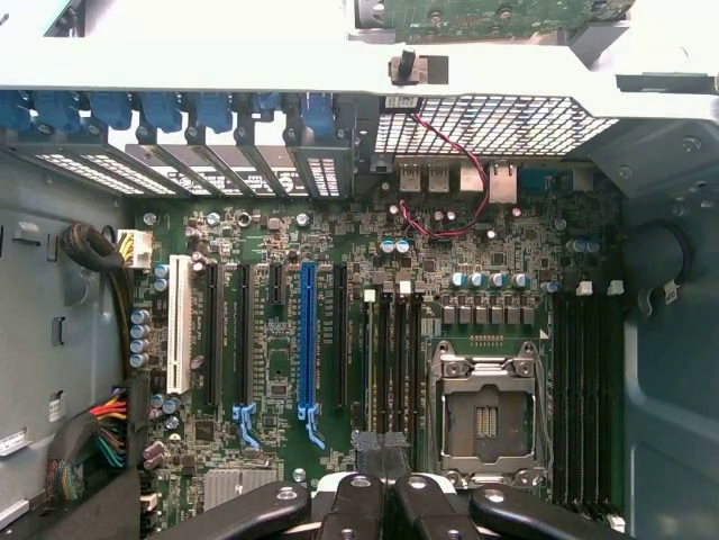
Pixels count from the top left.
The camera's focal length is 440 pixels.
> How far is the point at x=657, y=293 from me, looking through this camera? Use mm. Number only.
262
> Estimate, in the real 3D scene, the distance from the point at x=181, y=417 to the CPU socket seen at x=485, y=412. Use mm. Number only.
198
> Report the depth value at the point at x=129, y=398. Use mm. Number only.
263
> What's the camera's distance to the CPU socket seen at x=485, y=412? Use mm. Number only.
287
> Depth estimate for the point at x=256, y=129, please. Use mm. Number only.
184
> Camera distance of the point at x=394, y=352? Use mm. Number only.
288
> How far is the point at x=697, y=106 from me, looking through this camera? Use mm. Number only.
160
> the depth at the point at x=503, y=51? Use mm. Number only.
143
